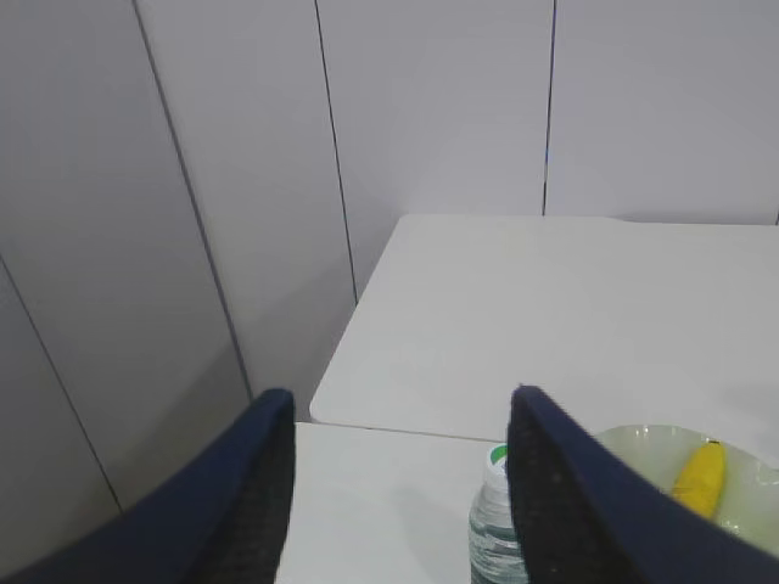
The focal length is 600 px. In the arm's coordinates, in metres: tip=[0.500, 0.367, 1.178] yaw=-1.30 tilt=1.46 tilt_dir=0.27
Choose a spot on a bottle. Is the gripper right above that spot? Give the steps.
Bottle: pixel (498, 535)
Going straight down, the gripper lands: below the image
Offset right in the image ≈ 0.064 m
Offset up in the image ≈ 0.194 m
Image right, in the arm's axes = (cos(yaw), sin(yaw)) = (cos(-1.30), sin(-1.30)) = (0.267, -0.964)
Image up, in the arm's axes = (-sin(yaw), cos(yaw)) = (0.964, 0.267)
Move = offset right × image right + offset up × image up = 0.064 × (0.267, -0.964) + 0.194 × (0.964, 0.267) = (0.204, -0.010) m
New position = tip + move = (0.500, 0.367) + (0.204, -0.010) = (0.704, 0.357) m
Length of the move = √(0.204² + (-0.010)²) = 0.204 m
Lined up (within 0.02 m)? 0.204 ≥ 0.02, so no
